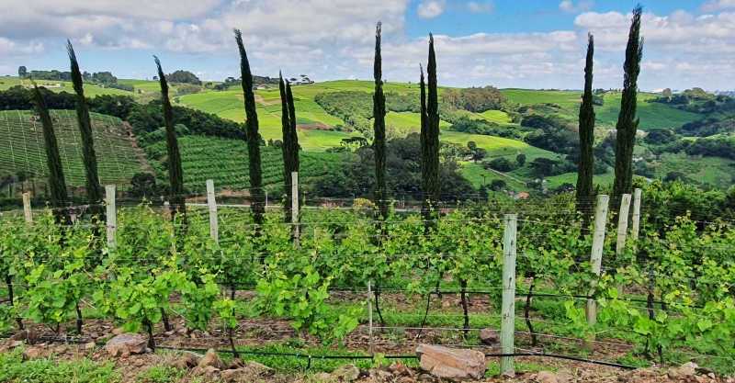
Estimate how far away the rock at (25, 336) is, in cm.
511.7
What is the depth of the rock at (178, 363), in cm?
431.2
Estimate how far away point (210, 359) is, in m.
4.348
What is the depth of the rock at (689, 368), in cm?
411.9
